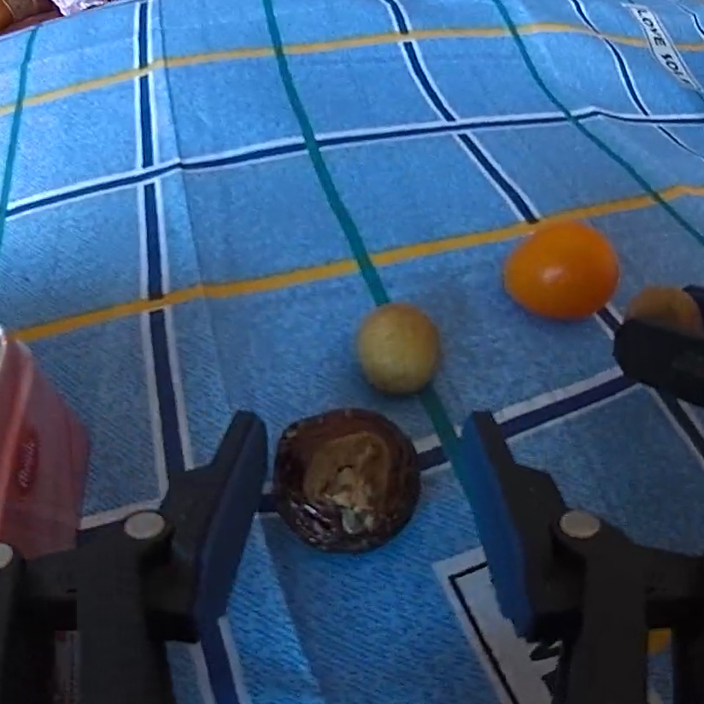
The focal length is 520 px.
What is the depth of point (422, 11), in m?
0.301
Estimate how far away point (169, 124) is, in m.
0.238
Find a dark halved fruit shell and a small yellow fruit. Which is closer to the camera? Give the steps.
Dark halved fruit shell: at (349, 492), depth ≈ 11.2 cm
Small yellow fruit: at (397, 349), depth ≈ 14.8 cm
Compare the depths: 11.2 < 14.8
Closer to the camera: dark halved fruit shell
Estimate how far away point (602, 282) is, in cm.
16.7
